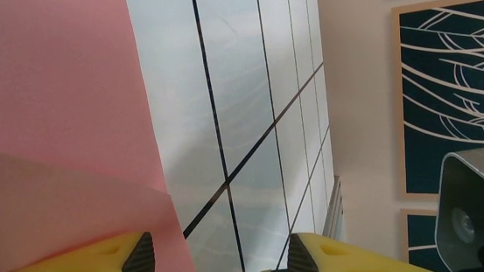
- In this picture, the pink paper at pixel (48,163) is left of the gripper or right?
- left
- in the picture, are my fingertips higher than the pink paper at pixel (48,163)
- no
